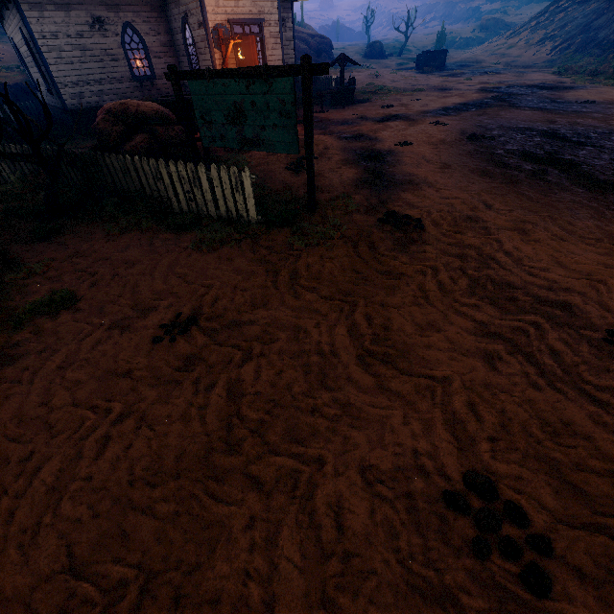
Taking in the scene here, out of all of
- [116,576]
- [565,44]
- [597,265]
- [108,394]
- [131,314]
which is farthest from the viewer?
[565,44]

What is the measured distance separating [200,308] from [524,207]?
5.97 meters

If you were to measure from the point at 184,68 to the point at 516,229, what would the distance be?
1864 centimetres

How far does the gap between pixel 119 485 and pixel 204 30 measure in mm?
17624

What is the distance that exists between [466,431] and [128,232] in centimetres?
604

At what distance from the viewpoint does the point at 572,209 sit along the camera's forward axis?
5520 millimetres

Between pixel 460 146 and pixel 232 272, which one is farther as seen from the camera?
pixel 460 146

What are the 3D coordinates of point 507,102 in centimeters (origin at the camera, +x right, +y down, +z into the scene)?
(982, -1006, 1508)

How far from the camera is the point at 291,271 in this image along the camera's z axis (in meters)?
4.43

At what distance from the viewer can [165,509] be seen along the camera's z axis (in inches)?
84.4

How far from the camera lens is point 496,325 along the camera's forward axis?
11.0ft

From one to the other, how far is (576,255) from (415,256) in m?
2.19

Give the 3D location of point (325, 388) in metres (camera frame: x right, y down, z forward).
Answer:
(0.18, 0.76, 2.88)

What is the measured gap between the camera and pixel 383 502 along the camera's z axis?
210 centimetres

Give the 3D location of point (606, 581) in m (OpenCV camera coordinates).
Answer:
(1.71, 1.56, 1.75)

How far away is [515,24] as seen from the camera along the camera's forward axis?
182ft

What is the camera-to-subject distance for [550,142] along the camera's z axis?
29.7ft

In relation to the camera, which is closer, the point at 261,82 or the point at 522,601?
the point at 522,601

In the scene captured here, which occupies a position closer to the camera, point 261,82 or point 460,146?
point 261,82

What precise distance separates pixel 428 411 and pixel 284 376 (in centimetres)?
132

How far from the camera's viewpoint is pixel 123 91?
1548 cm

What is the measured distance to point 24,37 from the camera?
46.3ft

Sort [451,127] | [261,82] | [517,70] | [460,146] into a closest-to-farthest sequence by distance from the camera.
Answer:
[261,82] → [460,146] → [451,127] → [517,70]
